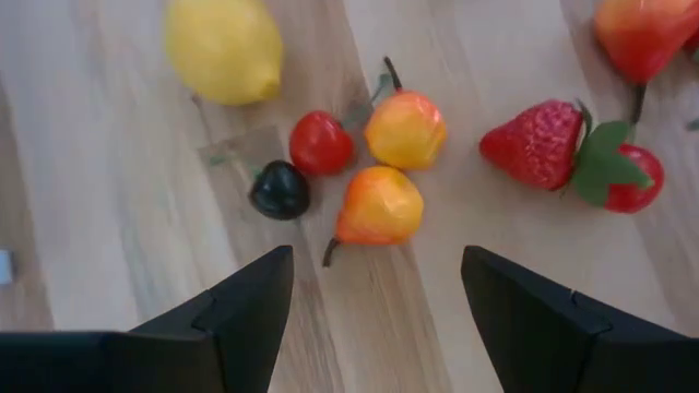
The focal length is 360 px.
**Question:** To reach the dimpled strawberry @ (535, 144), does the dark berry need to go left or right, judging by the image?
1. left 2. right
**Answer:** 2. right

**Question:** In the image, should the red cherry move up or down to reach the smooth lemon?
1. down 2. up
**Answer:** 2. up

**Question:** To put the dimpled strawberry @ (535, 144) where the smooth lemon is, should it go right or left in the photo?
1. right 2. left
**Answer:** 2. left

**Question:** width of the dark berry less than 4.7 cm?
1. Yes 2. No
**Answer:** 1. Yes

